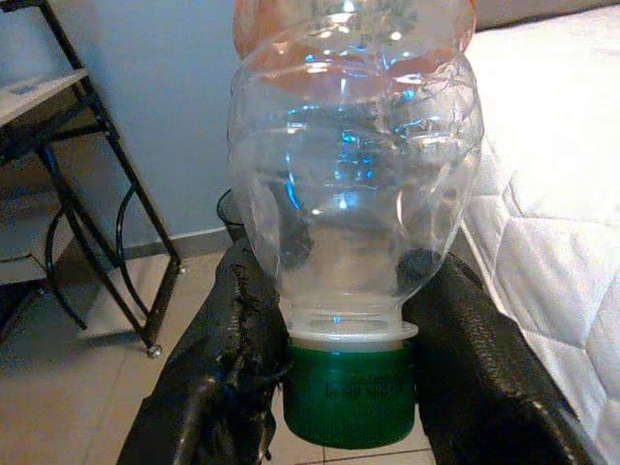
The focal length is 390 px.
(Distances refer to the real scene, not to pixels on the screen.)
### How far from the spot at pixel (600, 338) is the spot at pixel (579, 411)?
Roughly 56 mm.

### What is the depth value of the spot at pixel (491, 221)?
It's about 430 mm away.

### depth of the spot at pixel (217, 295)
It's about 71 mm away.

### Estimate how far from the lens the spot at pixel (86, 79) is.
975 mm from the camera.

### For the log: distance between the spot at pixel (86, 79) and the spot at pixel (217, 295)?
roughly 1121 mm

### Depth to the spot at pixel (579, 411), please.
That's 293 mm.

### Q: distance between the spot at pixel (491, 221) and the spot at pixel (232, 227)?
About 802 mm.

